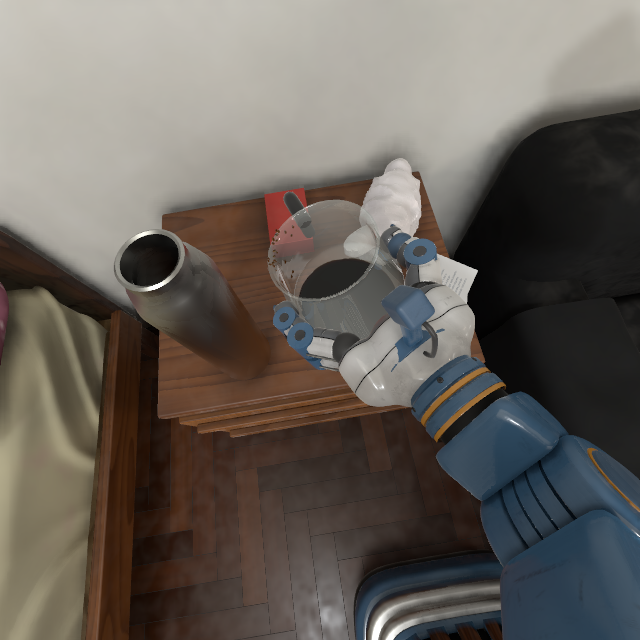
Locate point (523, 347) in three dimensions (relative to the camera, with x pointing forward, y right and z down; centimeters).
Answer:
(63.2, 38.3, 5.2)

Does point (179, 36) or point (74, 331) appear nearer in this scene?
point (179, 36)

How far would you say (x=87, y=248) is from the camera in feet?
2.495

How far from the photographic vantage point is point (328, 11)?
0.423 meters

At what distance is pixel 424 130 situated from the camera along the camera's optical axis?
1.999ft

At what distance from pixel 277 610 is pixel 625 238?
1184 millimetres

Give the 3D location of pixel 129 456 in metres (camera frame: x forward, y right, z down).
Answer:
(0.895, -0.507, 0.363)

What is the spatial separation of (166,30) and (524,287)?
710 mm

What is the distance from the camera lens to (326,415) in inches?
29.47

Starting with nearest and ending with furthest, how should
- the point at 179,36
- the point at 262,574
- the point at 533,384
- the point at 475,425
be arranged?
the point at 475,425, the point at 179,36, the point at 533,384, the point at 262,574

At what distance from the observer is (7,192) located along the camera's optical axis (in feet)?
1.945

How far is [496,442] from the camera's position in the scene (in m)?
0.192

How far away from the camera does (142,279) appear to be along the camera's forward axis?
1.090ft

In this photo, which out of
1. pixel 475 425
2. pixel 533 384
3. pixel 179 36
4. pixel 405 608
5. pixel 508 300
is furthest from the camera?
pixel 405 608

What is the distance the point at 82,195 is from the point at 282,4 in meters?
0.475

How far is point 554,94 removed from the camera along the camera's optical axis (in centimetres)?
58.3

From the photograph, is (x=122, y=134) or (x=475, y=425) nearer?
(x=475, y=425)

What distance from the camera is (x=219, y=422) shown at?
0.581 meters

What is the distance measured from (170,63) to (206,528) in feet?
3.725

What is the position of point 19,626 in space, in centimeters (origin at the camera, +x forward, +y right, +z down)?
(57.5, -51.4, 52.4)

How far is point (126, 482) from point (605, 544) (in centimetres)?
101.1

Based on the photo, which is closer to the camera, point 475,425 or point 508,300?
point 475,425

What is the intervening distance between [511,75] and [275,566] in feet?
4.140
